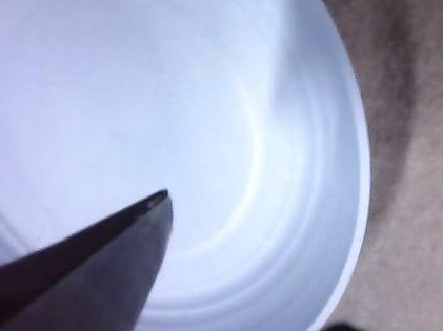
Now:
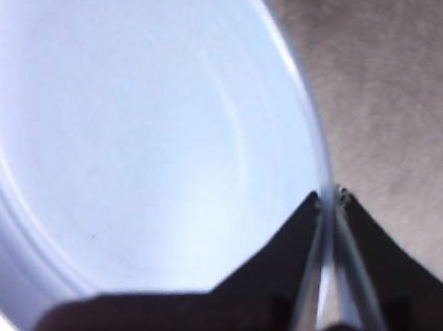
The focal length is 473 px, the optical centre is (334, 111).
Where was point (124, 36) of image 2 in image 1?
out of view
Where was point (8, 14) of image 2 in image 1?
out of view
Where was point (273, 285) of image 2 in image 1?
on the gripper
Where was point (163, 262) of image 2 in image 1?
out of view
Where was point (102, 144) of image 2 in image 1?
out of view
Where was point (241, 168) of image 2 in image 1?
out of view
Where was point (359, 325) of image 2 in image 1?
on the gripper
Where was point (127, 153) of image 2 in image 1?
out of view
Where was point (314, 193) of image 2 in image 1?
on the gripper
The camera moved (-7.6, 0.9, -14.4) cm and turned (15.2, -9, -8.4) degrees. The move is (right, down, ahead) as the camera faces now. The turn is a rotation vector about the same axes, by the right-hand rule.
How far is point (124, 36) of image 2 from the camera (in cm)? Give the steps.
Match in image 1: out of view, so can't triangulate
Depth by eye ~ 16.6 cm
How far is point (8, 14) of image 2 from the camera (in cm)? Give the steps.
Match in image 1: out of view, so can't triangulate
Depth by eye ~ 18.2 cm
